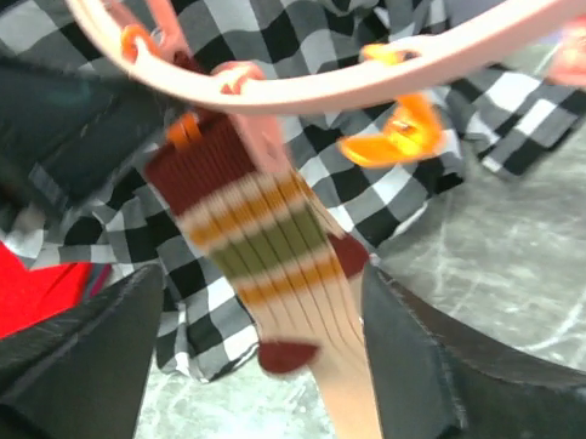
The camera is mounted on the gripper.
How far am I from the sock @ (255, 233), measured at the fingertips in centimetres? Answer in JSON. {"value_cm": 4.6}
